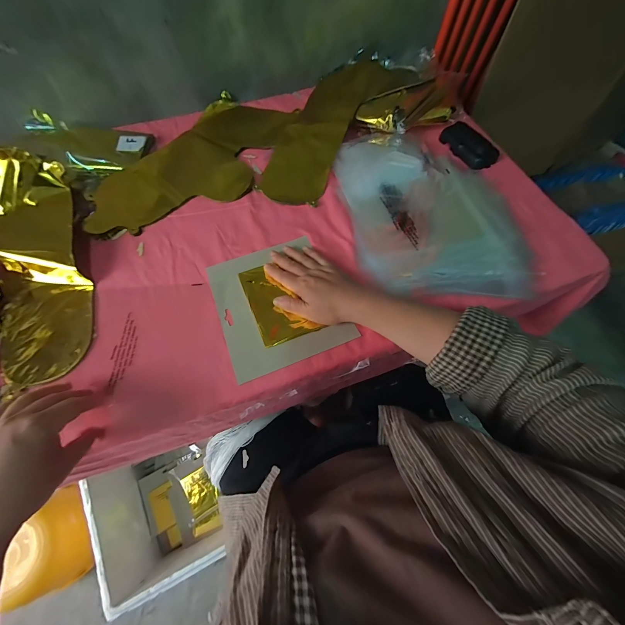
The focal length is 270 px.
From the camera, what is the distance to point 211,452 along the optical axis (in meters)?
0.484

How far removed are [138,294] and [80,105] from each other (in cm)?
41.2

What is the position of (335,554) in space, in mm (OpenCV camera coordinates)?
(16, 170, 193)

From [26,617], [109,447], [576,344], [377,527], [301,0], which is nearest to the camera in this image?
[377,527]

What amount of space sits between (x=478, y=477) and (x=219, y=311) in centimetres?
33.3

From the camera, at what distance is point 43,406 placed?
260 mm

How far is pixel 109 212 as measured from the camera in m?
0.447

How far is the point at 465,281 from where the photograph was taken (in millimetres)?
377

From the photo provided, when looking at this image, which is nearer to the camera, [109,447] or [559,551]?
[559,551]

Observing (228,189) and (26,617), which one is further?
(26,617)

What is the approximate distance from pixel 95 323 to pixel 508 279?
0.564 m

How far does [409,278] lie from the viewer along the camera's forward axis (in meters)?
0.382

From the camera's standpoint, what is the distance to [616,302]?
109.7cm

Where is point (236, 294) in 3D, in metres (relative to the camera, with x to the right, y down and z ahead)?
(-0.108, -0.026, 0.393)

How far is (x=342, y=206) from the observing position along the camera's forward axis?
1.513 ft

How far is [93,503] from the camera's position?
26.29 inches

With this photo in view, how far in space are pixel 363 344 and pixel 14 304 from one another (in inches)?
19.13

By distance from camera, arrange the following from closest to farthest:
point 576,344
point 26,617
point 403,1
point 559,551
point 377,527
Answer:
point 559,551
point 377,527
point 403,1
point 26,617
point 576,344

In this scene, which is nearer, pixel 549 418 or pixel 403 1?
pixel 549 418

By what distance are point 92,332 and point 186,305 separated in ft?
0.406

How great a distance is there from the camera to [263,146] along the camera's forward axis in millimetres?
529

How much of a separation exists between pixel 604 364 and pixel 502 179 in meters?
1.044

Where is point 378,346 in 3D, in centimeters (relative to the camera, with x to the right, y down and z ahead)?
(8.5, 4.3, 35.3)
